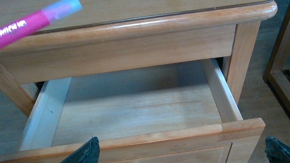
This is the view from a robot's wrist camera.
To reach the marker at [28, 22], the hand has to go left.
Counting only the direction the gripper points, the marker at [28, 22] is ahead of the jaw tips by 12.2 cm.
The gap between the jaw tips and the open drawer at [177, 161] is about 21.8 cm.
